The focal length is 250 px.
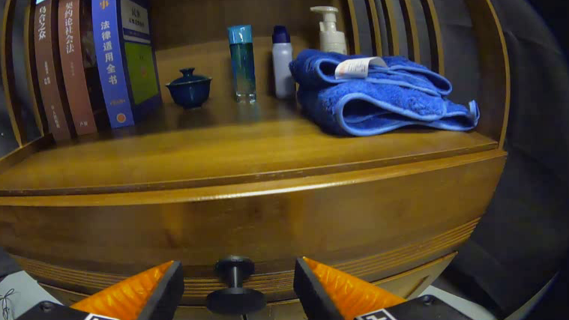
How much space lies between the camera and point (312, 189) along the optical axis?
124mm

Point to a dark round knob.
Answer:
(235, 284)

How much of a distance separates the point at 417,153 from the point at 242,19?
1.464 ft

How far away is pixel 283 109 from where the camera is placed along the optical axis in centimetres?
30.5

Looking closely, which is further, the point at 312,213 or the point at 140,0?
the point at 140,0

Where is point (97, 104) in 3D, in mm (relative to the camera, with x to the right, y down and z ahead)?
(-257, -94, 264)

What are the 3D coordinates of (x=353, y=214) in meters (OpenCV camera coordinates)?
(0.041, 0.036, 0.137)

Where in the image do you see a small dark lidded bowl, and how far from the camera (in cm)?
(190, 88), 34.3 cm

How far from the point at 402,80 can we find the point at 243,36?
26.9 cm

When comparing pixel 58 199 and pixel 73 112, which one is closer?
pixel 58 199

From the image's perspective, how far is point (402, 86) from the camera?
0.634 feet

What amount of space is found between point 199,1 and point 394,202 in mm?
518

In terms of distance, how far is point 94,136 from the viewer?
0.779 ft

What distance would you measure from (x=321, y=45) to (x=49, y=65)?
0.443m

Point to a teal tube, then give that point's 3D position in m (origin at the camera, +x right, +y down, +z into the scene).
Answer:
(241, 63), at (-0.065, -0.186, 0.377)

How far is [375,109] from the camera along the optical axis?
7.81 inches

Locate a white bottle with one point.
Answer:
(281,63)

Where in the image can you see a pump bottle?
(329,28)

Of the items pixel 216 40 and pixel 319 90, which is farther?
pixel 216 40

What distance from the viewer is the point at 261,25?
1.408 ft

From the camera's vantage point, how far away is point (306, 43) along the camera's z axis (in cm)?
46.4

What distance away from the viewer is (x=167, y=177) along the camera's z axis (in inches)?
5.04

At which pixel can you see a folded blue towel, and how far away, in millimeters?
(381,92), 185 millimeters
